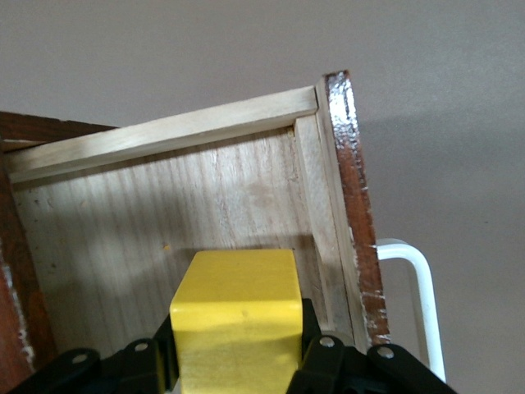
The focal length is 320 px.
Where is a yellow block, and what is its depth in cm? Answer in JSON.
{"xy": [236, 311], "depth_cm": 12.0}
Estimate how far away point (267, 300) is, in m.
0.12
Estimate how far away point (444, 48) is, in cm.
27.3
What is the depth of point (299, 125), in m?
0.15
